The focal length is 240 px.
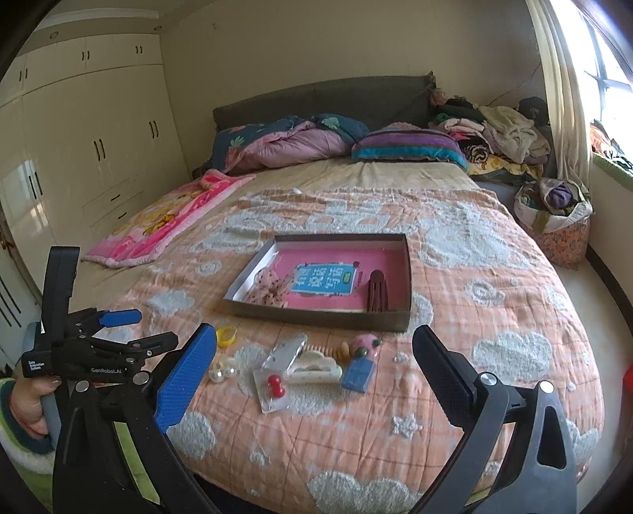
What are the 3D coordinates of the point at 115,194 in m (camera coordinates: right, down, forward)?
(-1.986, -0.652, 1.756)

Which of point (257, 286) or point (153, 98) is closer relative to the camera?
point (257, 286)

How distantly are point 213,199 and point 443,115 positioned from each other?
5.392 feet

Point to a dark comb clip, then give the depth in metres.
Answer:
(378, 293), 0.383 metres

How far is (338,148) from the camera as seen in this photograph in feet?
4.431

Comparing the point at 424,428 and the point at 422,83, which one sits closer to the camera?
the point at 424,428

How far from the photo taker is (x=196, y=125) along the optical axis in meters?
2.322

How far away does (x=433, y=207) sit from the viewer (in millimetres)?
653

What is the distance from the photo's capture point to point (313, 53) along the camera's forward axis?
5.544ft

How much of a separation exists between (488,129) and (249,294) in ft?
5.927

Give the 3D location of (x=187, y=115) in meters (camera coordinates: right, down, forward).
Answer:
(-1.532, -1.740, 2.253)

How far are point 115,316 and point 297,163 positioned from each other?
1386mm

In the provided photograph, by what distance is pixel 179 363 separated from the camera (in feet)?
0.254

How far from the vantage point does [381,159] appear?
118.3 cm

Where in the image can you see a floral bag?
(562, 229)

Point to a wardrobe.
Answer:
[79, 150]

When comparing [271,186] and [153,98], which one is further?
[153,98]

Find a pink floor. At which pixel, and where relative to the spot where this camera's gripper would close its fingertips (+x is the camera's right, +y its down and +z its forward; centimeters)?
(394, 278), offset (14.3, -0.2, 29.1)

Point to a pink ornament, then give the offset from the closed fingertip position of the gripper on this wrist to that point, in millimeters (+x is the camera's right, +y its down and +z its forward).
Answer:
(366, 344), offset (65, 71, 160)

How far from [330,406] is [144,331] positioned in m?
0.402

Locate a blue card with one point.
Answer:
(358, 376)

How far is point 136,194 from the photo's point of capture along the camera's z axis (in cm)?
201.4

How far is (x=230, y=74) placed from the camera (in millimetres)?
1919
